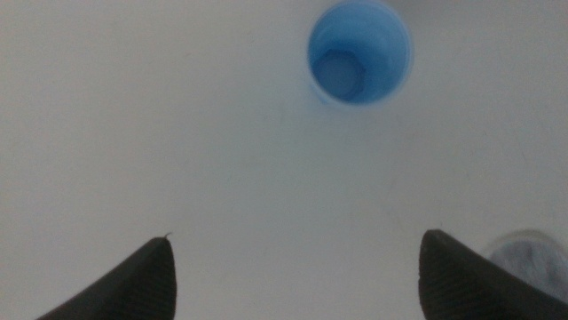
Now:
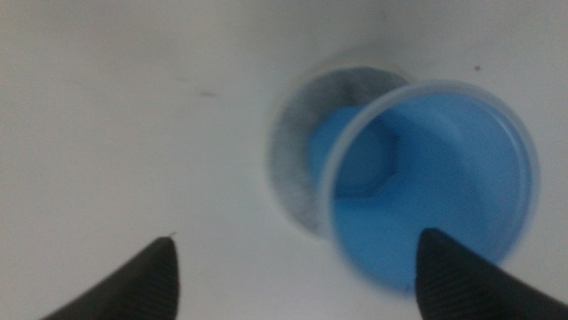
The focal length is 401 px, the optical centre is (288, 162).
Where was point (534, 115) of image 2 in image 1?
out of view
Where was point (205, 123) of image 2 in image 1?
hidden
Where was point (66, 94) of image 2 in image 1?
[374, 215]
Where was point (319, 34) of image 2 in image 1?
[516, 214]
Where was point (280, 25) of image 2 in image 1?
[496, 204]
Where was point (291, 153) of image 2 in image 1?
hidden
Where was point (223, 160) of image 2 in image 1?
hidden
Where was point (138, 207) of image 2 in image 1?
[390, 285]
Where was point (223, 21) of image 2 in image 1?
[466, 196]
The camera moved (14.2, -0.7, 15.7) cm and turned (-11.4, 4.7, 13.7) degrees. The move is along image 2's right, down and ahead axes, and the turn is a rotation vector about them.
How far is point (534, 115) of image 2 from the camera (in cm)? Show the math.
In image 1: out of view, so can't triangulate
Depth by eye ≈ 20.9 cm
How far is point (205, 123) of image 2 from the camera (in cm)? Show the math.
In image 1: hidden, so can't triangulate
Depth by eye ≈ 18.9 cm
